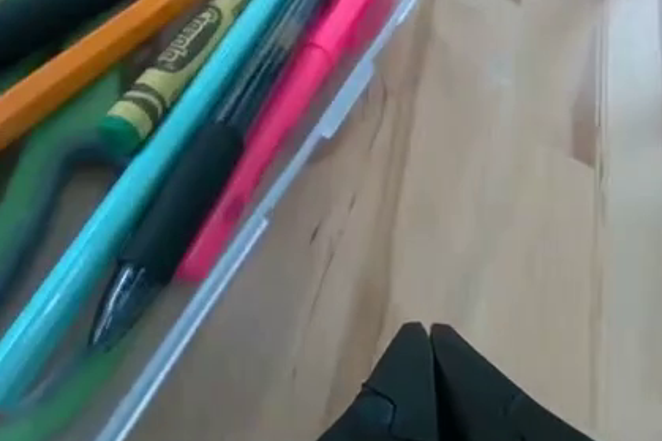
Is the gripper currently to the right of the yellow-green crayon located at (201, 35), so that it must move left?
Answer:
yes
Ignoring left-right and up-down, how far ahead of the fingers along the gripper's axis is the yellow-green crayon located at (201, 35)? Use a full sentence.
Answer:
The approach-axis offset between the TCP and the yellow-green crayon located at (201, 35) is 5.9 centimetres.
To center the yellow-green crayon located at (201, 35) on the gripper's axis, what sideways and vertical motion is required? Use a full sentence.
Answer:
Aligning the claw with the yellow-green crayon located at (201, 35) in the gripper frame takes 6.3 centimetres to the left and 6.7 centimetres up.
